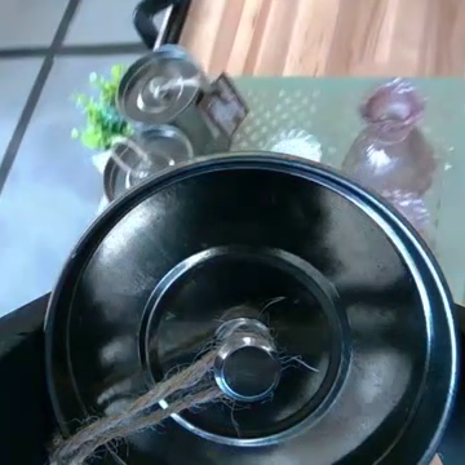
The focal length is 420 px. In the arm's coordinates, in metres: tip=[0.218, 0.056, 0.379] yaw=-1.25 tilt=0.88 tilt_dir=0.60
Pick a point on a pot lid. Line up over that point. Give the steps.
Pot lid: at (251, 339)
Spot straight below the gripper: (237, 310)
Gap right in the picture ≈ 0.010 m
Gap up in the picture ≈ -0.016 m
Picture right, in the arm's axes = (cos(yaw), sin(yaw)) = (cos(-1.25), sin(-1.25)) = (0.315, -0.949)
Picture up, in the arm's axes = (-sin(yaw), cos(yaw)) = (0.949, 0.315)
Move = gap right × picture right + gap up × picture up = 0.010 × (0.315, -0.949) + (-0.016) × (0.949, 0.315) = (-0.012, -0.015) m
New position = tip + move = (0.218, 0.056) + (-0.012, -0.015) = (0.206, 0.041) m
Length of the move = √((-0.012)² + (-0.015)²) = 0.019 m
Already lined up (within 0.02 m)? 0.019 < 0.02, so yes
